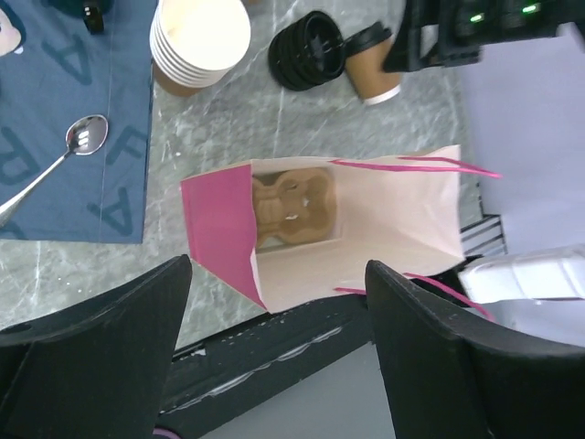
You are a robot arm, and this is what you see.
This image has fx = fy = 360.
Question: Give an estimate of the distance between the takeout coffee near (373,73) and the cardboard cup carrier near (288,206). Use inches.
Answer: around 9.6 inches

Question: How far off is the takeout coffee near (373,73) from whoever took this picture? Use inches.
Answer: around 21.7 inches

Question: Distance of the pink-lined paper bag near (384,229) from the lens? Use inches.
Answer: around 17.2 inches

Question: Depth-wise, which is further back, the cardboard cup carrier near (288,206) or the spot at pixel (15,121)?
Answer: the cardboard cup carrier near (288,206)

Question: Compute the norm of the vector from the pink-lined paper bag near (384,229) to the spot at pixel (284,302). Use inches.
Answer: around 8.5 inches

Question: Compare the depth of the spot at pixel (316,426) and the spot at pixel (398,202). Which is farther?
Answer: the spot at pixel (316,426)

